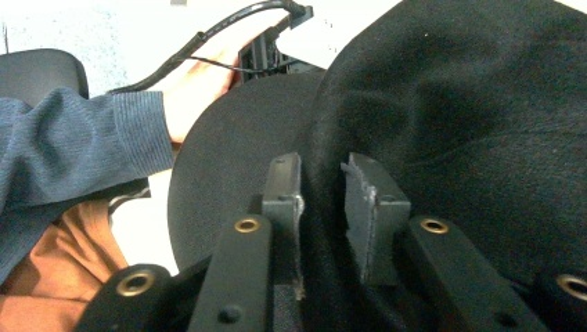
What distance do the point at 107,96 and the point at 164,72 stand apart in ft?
0.20

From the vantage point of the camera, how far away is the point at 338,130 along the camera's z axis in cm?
11.1

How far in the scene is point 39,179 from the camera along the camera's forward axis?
283mm

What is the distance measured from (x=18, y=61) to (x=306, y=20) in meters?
0.34

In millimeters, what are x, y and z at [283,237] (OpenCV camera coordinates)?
(-3, 19, 81)

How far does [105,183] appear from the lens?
313 millimetres

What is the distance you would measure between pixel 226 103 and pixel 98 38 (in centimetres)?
134.4

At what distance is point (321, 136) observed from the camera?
0.360 ft

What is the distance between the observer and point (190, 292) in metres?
0.07

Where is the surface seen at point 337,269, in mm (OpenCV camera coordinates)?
(13, 30, 88)

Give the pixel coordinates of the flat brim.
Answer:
(222, 187)

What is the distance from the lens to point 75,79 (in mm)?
345

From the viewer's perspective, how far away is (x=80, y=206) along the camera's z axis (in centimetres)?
40.5

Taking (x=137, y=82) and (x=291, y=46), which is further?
(x=137, y=82)

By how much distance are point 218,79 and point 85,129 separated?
0.439 ft

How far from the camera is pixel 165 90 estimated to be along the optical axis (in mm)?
312

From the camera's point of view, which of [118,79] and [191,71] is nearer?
[191,71]
